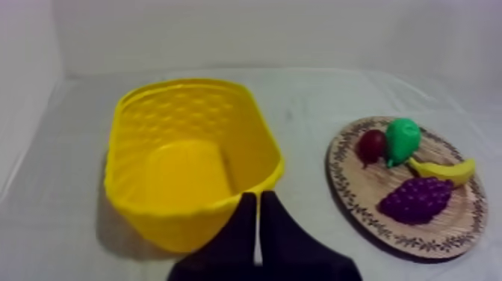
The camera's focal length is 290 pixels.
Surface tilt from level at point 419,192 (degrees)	16
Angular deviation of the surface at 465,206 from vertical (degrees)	77
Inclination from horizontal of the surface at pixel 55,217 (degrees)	0
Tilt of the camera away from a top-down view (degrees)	48
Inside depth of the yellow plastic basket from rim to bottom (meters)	0.111
